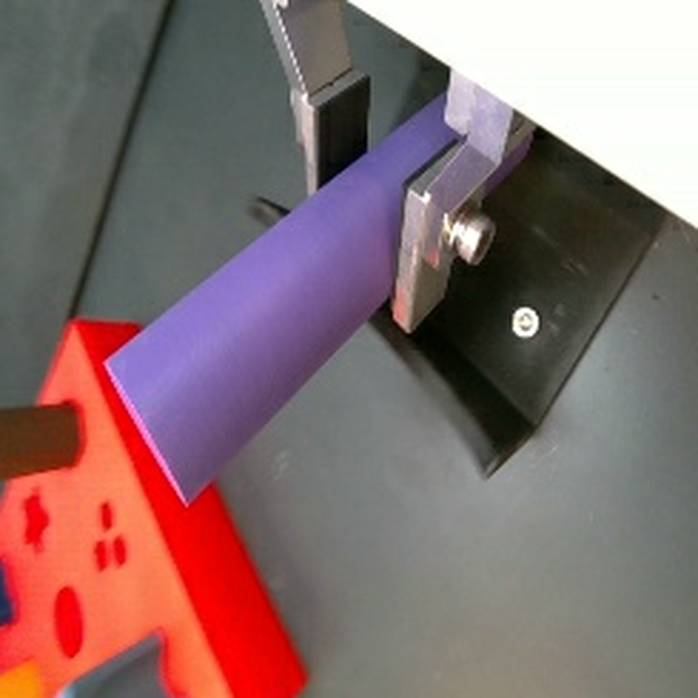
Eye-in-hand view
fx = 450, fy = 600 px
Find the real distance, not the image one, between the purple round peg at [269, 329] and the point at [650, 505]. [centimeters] ~15.8 cm
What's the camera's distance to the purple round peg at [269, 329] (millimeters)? ~118 mm
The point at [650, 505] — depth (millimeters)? ~174 mm
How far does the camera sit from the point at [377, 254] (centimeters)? ~13.8 cm
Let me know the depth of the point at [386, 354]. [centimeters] ~23.4 cm
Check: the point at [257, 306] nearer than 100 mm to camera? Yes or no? no
